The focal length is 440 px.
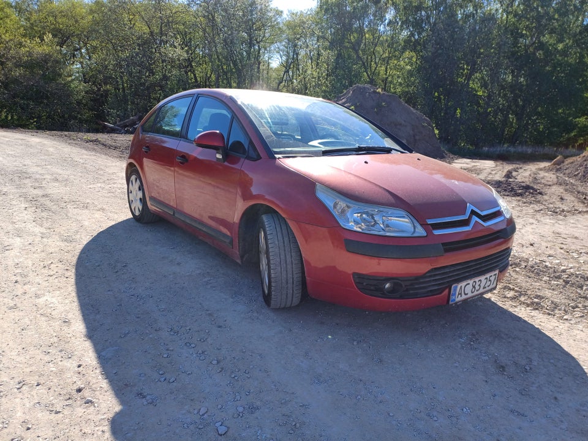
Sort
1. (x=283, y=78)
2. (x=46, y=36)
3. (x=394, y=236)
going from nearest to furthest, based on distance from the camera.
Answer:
(x=394, y=236), (x=46, y=36), (x=283, y=78)

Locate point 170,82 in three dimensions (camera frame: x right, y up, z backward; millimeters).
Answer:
(-6864, 7682, -24562)

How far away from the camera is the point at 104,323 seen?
3143 millimetres

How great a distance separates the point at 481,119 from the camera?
2338 centimetres

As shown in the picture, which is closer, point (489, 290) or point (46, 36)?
point (489, 290)

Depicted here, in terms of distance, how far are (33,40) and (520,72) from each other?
86.1 feet

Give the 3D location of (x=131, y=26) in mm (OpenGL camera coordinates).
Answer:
(-9641, 11573, -26281)

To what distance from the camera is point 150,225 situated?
548 centimetres

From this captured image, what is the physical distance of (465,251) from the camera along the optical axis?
290 centimetres

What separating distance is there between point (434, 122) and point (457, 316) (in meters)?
21.3

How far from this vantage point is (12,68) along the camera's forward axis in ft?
67.8

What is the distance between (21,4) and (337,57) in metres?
23.6

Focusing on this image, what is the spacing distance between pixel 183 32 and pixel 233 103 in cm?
2776

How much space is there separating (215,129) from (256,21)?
26468 millimetres

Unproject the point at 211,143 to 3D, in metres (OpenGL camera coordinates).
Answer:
(-0.68, 0.63, -3.63)

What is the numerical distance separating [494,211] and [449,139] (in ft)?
69.5

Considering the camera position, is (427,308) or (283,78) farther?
(283,78)

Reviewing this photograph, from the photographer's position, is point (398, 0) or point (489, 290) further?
point (398, 0)

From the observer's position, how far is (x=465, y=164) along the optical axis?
1312 cm

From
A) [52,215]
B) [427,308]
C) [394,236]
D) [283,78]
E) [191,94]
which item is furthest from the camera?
[283,78]

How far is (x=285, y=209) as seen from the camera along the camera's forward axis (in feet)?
10.2

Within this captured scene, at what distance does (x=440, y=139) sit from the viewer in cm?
2295

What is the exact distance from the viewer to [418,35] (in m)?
22.8
